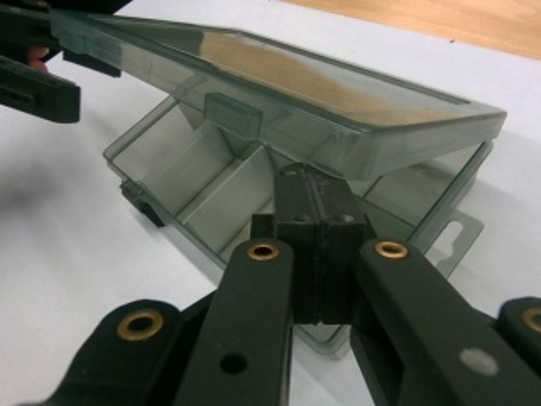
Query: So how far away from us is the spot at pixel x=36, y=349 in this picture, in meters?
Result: 0.226 meters
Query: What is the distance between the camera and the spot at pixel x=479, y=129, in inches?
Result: 6.1 inches
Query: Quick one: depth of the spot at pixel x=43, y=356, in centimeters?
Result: 22.2 centimeters
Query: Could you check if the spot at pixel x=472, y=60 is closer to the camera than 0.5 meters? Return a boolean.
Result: true
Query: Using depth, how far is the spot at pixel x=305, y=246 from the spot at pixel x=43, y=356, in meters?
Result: 0.217 meters
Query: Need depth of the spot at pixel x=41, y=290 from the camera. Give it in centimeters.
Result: 25.1 centimeters
